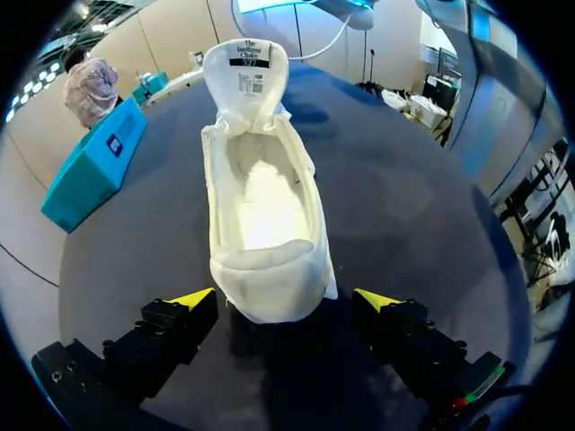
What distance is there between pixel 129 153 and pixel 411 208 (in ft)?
2.026

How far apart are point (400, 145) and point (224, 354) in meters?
0.374

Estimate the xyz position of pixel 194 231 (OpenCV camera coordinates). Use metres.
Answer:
(-0.114, 0.014, 0.218)

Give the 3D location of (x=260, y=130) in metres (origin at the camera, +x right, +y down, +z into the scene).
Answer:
(-0.027, -0.093, 0.181)

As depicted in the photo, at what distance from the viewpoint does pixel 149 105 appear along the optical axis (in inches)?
44.98

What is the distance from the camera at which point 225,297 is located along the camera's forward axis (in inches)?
6.81

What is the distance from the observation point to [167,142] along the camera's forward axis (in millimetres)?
356

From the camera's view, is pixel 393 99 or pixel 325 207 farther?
pixel 393 99

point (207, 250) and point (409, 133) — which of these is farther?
point (409, 133)

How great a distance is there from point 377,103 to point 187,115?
0.493 m

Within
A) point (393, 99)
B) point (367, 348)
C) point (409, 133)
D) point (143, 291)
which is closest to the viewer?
point (367, 348)

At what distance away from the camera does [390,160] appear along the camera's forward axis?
0.241 meters

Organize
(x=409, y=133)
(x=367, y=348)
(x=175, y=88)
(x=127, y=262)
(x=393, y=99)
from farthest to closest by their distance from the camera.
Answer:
1. (x=393, y=99)
2. (x=175, y=88)
3. (x=409, y=133)
4. (x=127, y=262)
5. (x=367, y=348)

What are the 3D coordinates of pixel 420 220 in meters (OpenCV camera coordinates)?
(0.162, 0.001, 0.187)

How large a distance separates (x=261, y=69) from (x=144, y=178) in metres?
0.321

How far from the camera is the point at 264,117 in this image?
0.159 m

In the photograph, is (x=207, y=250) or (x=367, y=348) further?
(x=207, y=250)

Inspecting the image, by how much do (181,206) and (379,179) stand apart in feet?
0.904

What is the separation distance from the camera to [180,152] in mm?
320

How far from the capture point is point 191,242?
210 mm

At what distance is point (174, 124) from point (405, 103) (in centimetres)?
237.4

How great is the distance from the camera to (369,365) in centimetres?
12.2

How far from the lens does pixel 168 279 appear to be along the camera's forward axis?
0.616 ft
